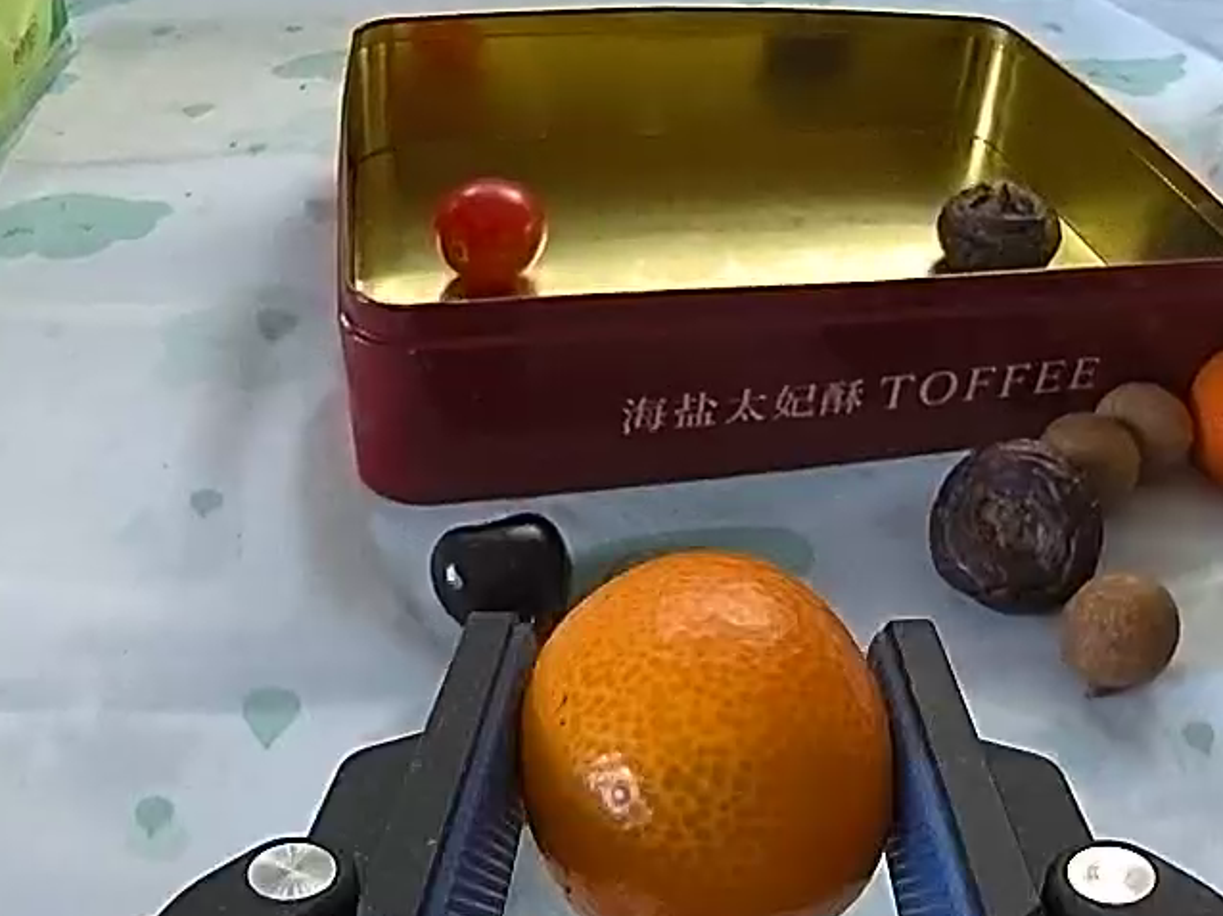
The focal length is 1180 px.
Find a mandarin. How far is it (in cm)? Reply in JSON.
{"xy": [706, 755], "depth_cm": 9.4}
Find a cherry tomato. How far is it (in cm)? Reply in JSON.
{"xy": [491, 229], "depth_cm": 31.8}
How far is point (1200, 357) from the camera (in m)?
0.295
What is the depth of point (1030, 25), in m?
0.579
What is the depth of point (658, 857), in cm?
9.2
